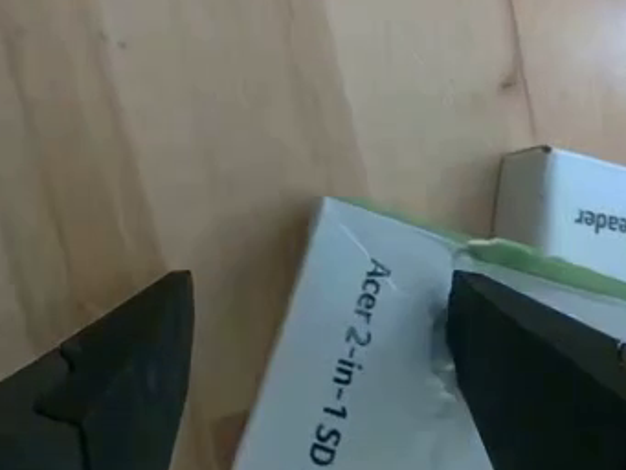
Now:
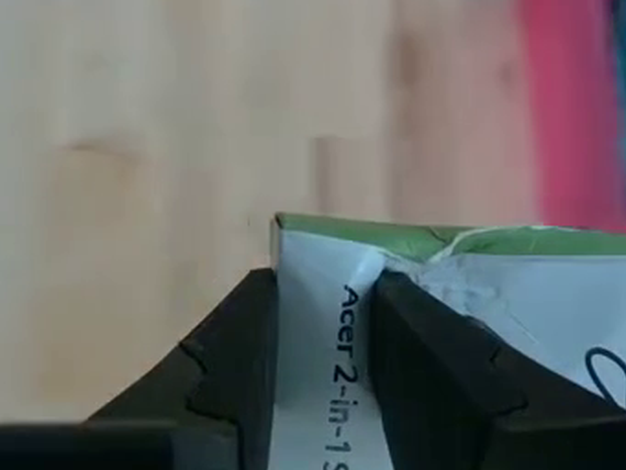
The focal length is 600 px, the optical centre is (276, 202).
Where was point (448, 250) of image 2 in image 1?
moved
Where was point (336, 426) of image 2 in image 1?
moved
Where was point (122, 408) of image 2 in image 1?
on the gripper
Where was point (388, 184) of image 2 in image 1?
out of view
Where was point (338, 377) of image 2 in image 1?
moved
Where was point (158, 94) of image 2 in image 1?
out of view
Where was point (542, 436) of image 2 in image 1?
on the gripper
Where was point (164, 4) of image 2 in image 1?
out of view
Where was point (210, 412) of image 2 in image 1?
on the gripper
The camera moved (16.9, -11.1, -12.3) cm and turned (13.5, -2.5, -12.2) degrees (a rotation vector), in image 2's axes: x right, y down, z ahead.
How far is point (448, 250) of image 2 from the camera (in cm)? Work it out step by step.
In image 1: it moved, so can't triangulate
Estimated depth ≈ 10.8 cm
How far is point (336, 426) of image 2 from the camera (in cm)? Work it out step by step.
In image 1: it moved, so can't triangulate
Estimated depth ≈ 10.2 cm
